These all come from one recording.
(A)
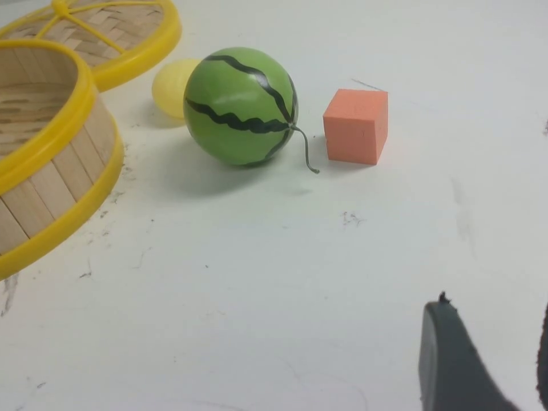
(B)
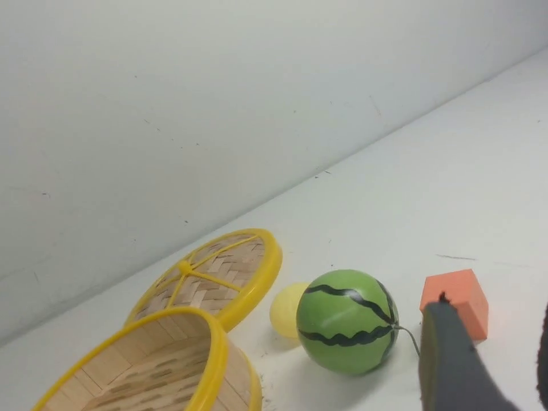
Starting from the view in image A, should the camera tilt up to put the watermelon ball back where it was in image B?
Yes.

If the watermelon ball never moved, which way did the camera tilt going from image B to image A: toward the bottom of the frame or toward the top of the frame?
Toward the bottom of the frame.

